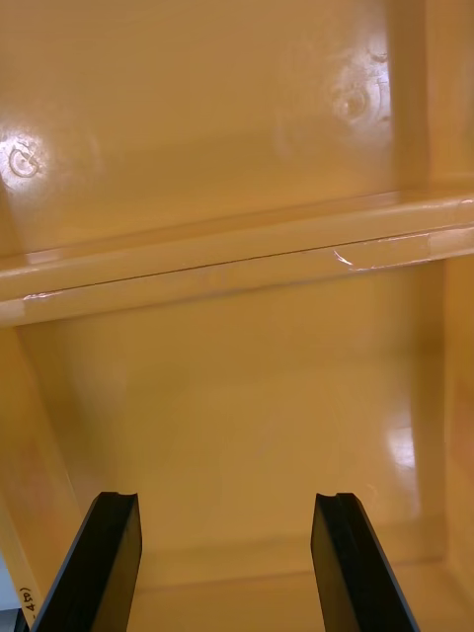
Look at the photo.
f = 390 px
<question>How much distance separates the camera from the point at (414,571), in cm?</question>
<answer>32.9cm</answer>
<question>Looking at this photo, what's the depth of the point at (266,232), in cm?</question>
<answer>19.6cm</answer>
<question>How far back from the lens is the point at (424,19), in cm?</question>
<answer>22.3cm</answer>
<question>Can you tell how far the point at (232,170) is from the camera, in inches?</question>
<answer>9.7in</answer>
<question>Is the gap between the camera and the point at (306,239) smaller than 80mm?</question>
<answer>No</answer>
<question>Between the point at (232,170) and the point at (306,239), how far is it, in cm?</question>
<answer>8.3cm</answer>
